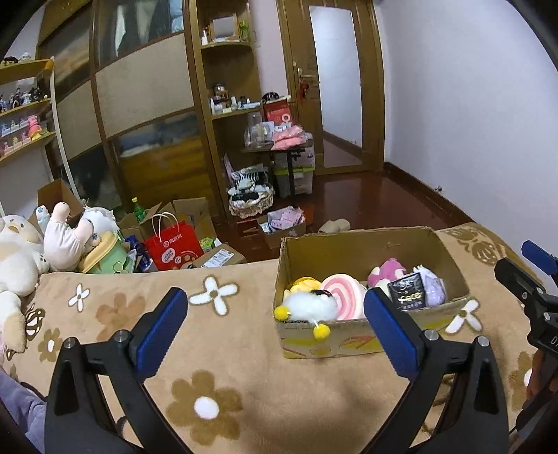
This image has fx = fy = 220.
Input: Checking: how far is the fluffy white chick toy at pixel (x=309, y=307) from my camera right now? Round it. Use a full sentence.
Output: From where the picture was taken, the fluffy white chick toy at pixel (x=309, y=307) is about 0.20 m away.
Input: Let me know the depth of the point at (x=136, y=222). Round it. Use a full sentence.
Output: Measured from the camera, the point at (x=136, y=222) is 0.97 m away.
Input: Checking: how far is the point at (x=287, y=381) from my camera right now? Round it. Use a full sentence.
Output: The camera sees the point at (x=287, y=381) at a depth of 0.23 m.
Input: Is the separation between the point at (x=456, y=173) and the camera under 1.9 m? Return a boolean.
Output: True
Input: i need the depth for the point at (x=347, y=223)
Round it. Use a full sentence.
Output: The distance between the camera and the point at (x=347, y=223) comes out to 1.19 m.
Input: What is the distance between the camera and the point at (x=265, y=244)? Round it. Use a full sentence.
Output: The range from the camera to the point at (x=265, y=244) is 1.15 m.
Input: Where along the depth axis is the point at (x=281, y=377), counting from the camera? Round it. Use a full sentence.
Output: The distance between the camera and the point at (x=281, y=377) comes out to 0.23 m.
